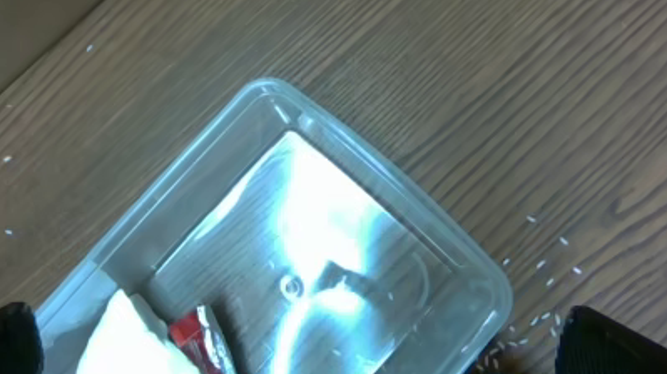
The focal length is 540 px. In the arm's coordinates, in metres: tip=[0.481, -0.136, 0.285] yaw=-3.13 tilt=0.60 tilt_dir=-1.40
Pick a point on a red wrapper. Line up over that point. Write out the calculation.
Red wrapper: pixel (194, 329)
Going straight down, the gripper lands at: (343, 255)
Gap right in the image: about -0.099 m
Gap up in the image: about -0.048 m
Image right, in the arm's axes = (cos(yaw), sin(yaw)) = (cos(-3.13), sin(-3.13)) = (-1.000, -0.012)
Image up, in the arm's axes = (-sin(yaw), cos(yaw)) = (0.012, -1.000)
Move = gap right * image right + gap up * image up = -0.099 * (-1.000, -0.012) + (-0.048) * (0.012, -1.000) = (0.098, 0.049) m
Goal = tip + move = (0.481, -0.136) + (0.098, 0.049) = (0.579, -0.087) m
Distance to move = sqrt(0.098^2 + 0.049^2) = 0.110 m
Already lined up (within 0.02 m)? 0.110 >= 0.02, so no
